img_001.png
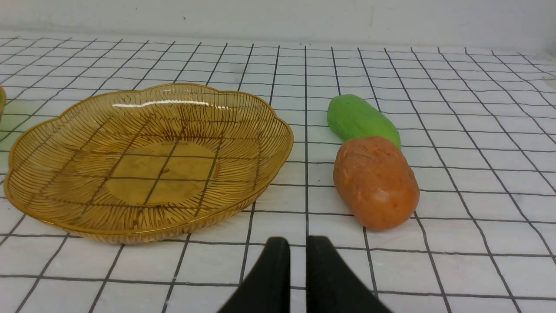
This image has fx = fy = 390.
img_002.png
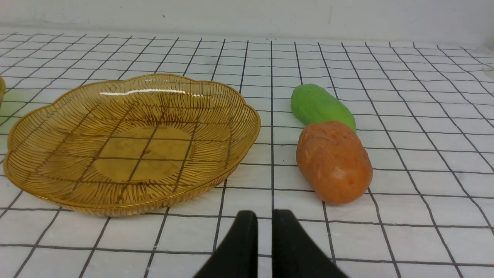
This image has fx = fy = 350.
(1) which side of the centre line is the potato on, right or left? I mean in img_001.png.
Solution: Right
